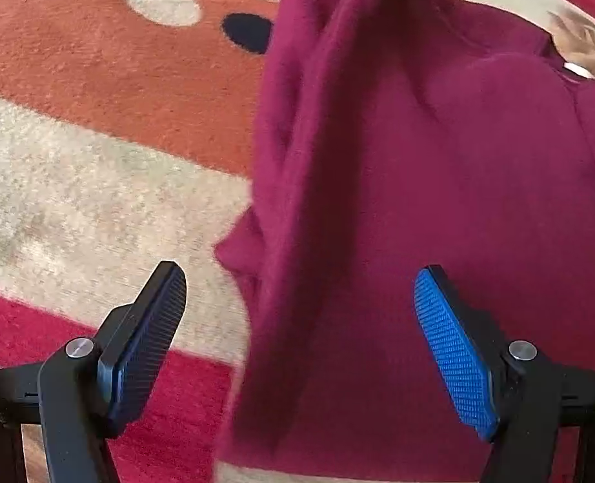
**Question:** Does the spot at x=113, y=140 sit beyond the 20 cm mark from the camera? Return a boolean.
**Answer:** False

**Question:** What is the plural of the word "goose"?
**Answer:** The plural of "goose" is "geese".

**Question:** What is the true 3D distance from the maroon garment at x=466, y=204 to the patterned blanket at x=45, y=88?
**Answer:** 18.6 cm

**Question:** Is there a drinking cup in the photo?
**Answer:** No, there isn't one.

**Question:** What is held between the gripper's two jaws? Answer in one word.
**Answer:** Nothing

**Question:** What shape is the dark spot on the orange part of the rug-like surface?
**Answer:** The dark spot is an oval.

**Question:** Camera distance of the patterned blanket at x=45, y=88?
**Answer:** 14.0 cm

